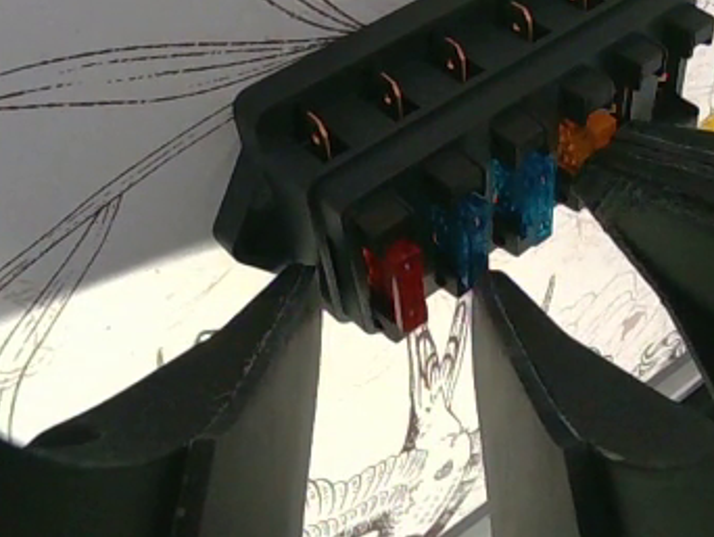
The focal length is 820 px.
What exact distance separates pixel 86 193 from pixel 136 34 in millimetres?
27

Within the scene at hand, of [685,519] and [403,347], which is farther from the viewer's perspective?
[403,347]

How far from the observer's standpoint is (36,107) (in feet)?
0.386

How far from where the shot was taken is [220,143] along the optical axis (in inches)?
5.56

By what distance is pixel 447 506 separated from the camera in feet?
0.975

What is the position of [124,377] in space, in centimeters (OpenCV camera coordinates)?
(-4.4, 2.0, 16.0)

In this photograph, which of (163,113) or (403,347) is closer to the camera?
(163,113)

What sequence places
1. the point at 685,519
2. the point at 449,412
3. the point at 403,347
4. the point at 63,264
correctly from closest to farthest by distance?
1. the point at 685,519
2. the point at 63,264
3. the point at 403,347
4. the point at 449,412

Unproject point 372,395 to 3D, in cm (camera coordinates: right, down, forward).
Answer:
(0.4, 3.3, 22.1)

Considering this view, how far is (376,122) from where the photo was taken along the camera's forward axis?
137mm

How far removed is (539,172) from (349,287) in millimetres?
39

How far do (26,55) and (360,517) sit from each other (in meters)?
0.185

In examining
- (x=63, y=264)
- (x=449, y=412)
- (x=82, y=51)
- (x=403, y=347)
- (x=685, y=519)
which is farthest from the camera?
(x=449, y=412)

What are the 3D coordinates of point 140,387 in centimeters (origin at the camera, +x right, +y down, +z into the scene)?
(-2.4, 1.3, 9.3)

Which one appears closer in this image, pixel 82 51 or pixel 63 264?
pixel 82 51

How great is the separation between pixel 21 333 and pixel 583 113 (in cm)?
10.4

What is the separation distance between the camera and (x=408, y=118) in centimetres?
13.8

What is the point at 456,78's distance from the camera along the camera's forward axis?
146 mm

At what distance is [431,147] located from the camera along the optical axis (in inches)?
5.31

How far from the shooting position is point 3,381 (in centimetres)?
14.3

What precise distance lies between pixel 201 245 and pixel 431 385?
106mm

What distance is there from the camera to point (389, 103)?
14.1cm

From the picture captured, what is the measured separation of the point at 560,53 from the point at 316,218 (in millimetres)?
56
